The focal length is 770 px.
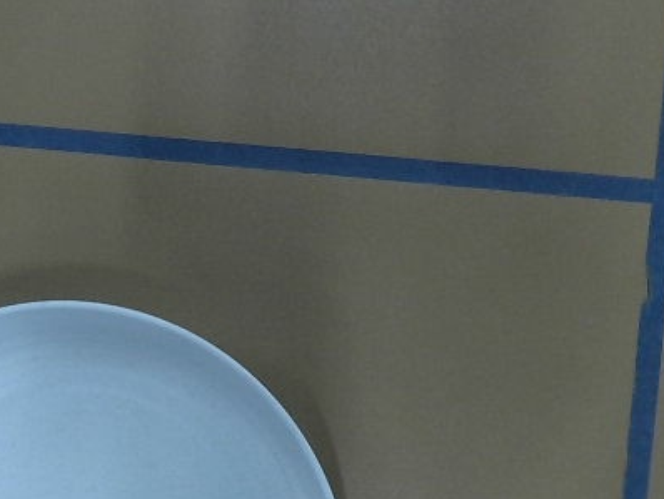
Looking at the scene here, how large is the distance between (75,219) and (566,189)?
0.212 metres

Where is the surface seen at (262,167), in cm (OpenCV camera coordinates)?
(-3.0, -3.6, 33.5)

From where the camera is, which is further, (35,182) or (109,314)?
(35,182)

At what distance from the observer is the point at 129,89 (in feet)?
1.099

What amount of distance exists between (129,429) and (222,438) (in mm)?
41

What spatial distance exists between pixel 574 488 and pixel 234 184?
0.193 metres

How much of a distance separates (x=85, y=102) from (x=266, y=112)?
0.080m

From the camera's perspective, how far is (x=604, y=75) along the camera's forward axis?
338 mm

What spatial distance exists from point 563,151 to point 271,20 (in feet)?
0.448

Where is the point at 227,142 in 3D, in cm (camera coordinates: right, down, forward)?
(-4.6, -4.7, 33.5)

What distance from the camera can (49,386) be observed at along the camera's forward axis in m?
0.325

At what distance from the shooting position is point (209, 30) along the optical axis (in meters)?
0.336

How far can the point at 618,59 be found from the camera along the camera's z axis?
0.338 metres

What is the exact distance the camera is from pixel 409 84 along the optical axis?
0.336m

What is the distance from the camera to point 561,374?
1.096 ft

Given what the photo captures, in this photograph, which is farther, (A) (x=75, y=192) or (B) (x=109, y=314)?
(A) (x=75, y=192)

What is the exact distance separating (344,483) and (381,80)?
0.174m

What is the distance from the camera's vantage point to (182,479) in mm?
327

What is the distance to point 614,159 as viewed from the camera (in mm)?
337

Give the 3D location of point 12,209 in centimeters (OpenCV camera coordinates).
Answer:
(-14.2, -1.8, 33.3)
